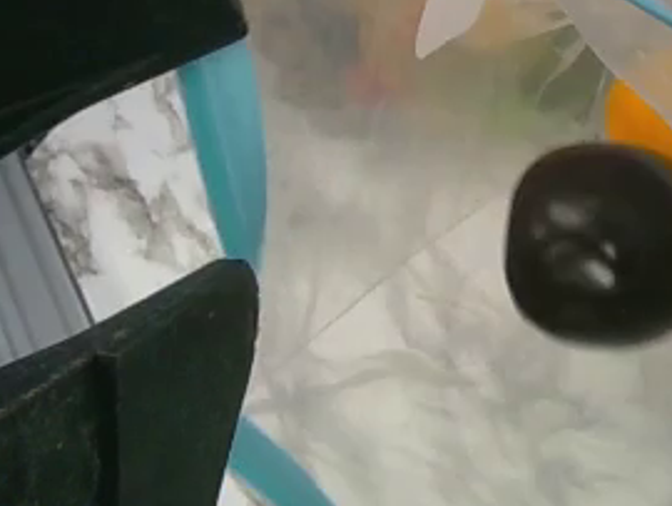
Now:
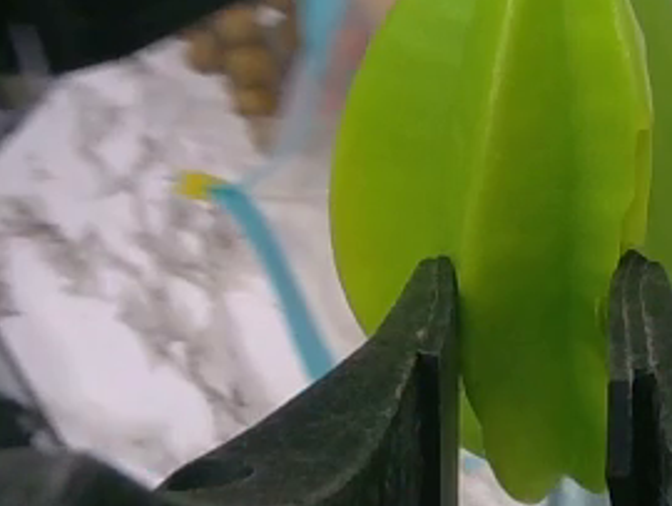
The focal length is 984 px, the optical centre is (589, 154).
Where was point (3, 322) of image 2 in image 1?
[85, 280]
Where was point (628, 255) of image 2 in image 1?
moved
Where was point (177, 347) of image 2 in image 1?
hidden
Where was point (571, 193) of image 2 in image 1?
moved
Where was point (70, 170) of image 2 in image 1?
[148, 120]
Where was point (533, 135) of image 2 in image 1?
moved
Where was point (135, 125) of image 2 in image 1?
hidden
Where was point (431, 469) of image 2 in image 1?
on the gripper
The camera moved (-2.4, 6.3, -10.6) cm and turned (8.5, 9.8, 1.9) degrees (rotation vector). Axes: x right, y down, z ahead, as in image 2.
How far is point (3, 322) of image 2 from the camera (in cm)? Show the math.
Same point in image 1: (85, 280)
Lens distortion: too large to triangulate
Estimated depth ~ 61.9 cm
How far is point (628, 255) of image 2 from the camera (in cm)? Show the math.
Same point in image 1: it moved, so can't triangulate
Estimated depth ~ 13.6 cm
